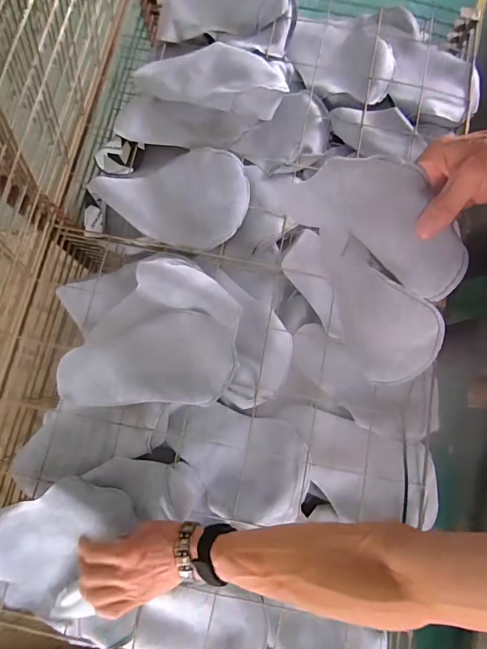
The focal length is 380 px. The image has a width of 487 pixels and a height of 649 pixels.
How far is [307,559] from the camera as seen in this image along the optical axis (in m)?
0.347

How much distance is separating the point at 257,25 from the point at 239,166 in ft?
1.067

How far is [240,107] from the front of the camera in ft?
2.109

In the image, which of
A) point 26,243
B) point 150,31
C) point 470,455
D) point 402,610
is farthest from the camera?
point 470,455

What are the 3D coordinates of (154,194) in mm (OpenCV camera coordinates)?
(-155, -227, 657)

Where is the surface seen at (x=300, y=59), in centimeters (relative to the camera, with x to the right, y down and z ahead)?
(11.5, -53.2, 75.3)

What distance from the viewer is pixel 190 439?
59.0 cm

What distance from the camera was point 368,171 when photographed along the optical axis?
35.5 centimetres

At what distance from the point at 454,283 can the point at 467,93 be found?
573 mm

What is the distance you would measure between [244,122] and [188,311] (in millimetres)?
346

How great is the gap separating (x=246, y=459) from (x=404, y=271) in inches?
14.69

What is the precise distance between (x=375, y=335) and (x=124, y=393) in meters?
0.387

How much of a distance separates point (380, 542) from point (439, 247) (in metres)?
0.267

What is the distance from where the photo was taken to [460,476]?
113.5cm

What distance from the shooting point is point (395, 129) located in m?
0.686

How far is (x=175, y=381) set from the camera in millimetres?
582

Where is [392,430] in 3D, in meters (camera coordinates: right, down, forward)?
(0.242, 0.173, 0.608)

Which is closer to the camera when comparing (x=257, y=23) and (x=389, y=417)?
(x=389, y=417)

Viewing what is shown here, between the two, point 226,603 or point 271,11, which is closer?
point 226,603

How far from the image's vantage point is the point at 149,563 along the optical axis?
1.452ft

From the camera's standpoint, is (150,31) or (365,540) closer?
(365,540)

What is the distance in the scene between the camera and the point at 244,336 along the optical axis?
25.42 inches

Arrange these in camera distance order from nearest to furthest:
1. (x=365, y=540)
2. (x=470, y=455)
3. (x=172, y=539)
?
(x=365, y=540) → (x=172, y=539) → (x=470, y=455)
